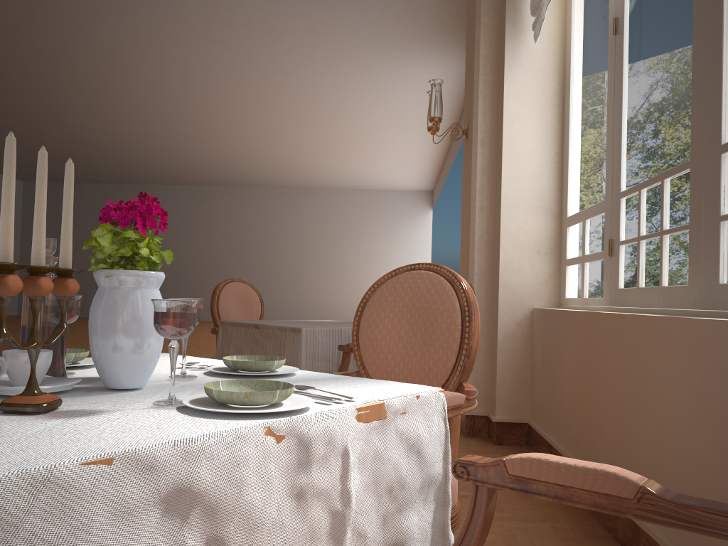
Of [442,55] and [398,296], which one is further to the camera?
[442,55]

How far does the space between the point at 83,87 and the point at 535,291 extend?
8815 millimetres

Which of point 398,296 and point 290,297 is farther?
point 290,297

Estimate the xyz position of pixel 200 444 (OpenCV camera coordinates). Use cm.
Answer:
(-17, 17, 65)

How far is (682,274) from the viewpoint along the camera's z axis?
2.12 m

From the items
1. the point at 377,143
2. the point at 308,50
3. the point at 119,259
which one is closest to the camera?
the point at 119,259

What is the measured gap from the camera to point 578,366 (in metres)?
2.73

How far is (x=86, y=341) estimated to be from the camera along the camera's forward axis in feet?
32.8

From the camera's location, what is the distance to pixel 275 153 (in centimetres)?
1416

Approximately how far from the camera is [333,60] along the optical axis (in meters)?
8.45

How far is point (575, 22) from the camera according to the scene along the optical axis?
3523 mm

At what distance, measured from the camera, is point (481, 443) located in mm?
3685

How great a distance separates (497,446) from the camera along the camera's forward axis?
3607mm

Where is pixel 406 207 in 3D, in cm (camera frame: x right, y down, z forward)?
(123, -213, 1832)

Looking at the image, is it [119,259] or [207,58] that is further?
[207,58]

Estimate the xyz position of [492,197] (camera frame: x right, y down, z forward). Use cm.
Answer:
(79, -51, 387)

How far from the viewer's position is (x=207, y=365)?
4.08 feet

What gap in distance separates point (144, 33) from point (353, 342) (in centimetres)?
727

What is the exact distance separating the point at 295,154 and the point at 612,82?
38.6ft

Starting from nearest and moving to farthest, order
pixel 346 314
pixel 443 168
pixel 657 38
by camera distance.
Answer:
pixel 657 38 → pixel 443 168 → pixel 346 314

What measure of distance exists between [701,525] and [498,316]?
2.99m

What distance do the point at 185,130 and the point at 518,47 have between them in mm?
9833

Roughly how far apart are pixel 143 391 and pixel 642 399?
166 centimetres
